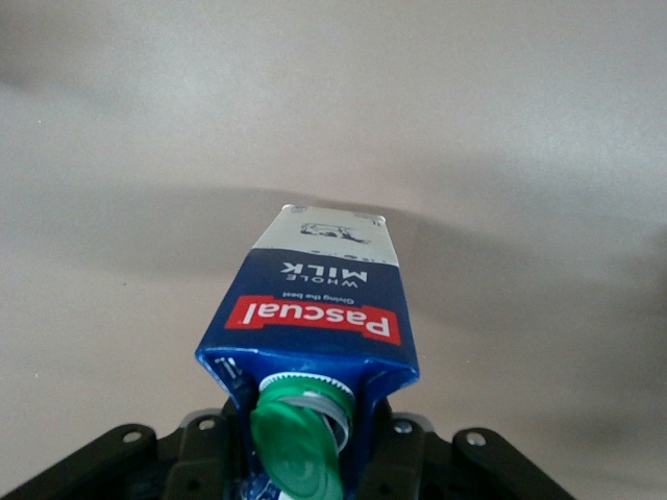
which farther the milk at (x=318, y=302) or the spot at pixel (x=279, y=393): The milk at (x=318, y=302).
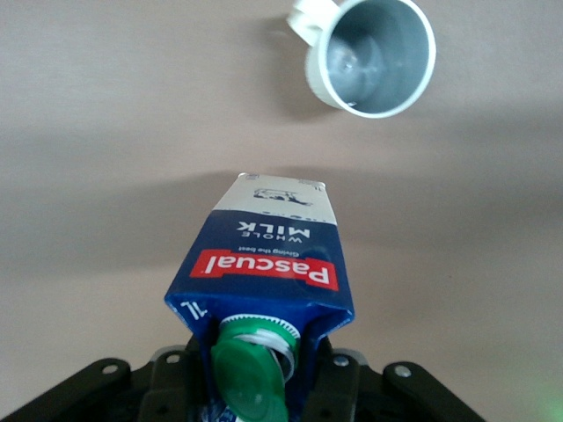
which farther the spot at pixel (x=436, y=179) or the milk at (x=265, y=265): The spot at pixel (x=436, y=179).
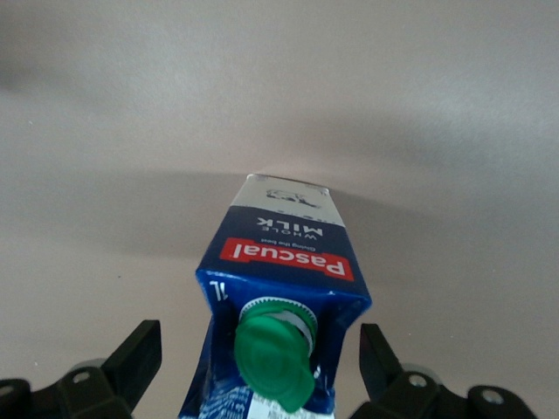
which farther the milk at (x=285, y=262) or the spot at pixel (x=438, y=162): The spot at pixel (x=438, y=162).
